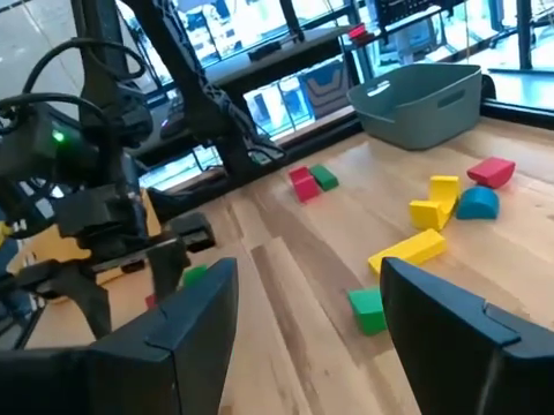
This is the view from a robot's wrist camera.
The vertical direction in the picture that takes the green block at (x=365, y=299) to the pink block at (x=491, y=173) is up.
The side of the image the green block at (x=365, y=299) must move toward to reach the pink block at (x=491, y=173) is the right.
